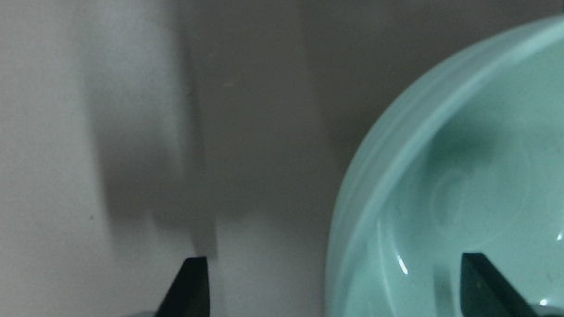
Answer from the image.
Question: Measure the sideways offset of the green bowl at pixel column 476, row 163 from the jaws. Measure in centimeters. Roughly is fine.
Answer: 5 right

